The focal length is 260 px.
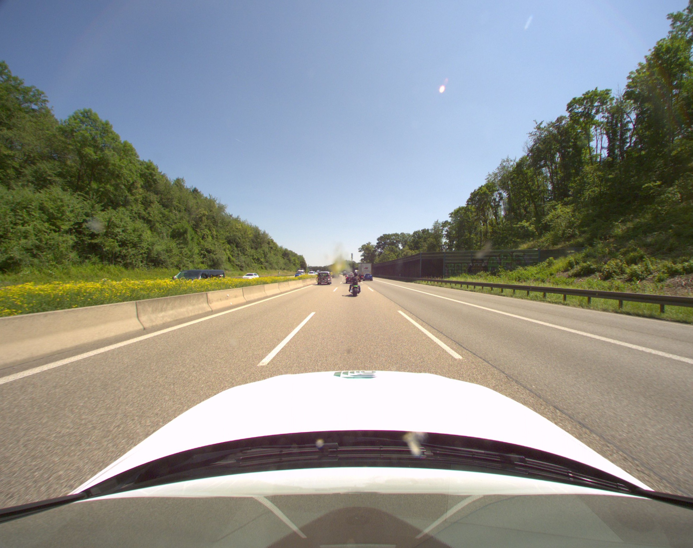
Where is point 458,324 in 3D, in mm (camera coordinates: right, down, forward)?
(3120, 1494, 7548)

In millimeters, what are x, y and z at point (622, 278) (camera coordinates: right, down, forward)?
(20405, 481, 19533)

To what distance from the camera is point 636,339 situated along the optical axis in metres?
5.67

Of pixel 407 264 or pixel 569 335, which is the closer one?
pixel 569 335

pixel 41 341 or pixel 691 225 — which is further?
pixel 691 225

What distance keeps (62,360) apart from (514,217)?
83743 millimetres

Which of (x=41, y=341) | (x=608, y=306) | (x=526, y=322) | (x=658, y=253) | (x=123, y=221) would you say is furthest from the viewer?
(x=123, y=221)

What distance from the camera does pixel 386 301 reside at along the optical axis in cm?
1374

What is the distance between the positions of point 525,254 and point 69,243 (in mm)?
54792

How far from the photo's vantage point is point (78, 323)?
5693 mm

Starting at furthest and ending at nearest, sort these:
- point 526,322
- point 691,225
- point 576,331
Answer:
point 691,225
point 526,322
point 576,331

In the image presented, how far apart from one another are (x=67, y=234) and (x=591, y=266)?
56401mm

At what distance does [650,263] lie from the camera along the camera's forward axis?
1849cm

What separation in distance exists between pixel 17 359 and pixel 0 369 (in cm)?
22

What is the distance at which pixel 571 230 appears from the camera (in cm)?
3590

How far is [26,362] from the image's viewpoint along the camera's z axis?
457cm

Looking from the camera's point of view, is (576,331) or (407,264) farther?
(407,264)

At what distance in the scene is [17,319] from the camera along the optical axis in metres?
4.68

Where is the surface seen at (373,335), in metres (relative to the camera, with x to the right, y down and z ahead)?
(0.53, 1.51, 6.28)

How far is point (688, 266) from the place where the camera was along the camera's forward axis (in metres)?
16.6

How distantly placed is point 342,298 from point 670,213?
35709mm

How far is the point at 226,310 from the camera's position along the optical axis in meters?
11.0

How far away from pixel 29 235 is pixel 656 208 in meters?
60.9
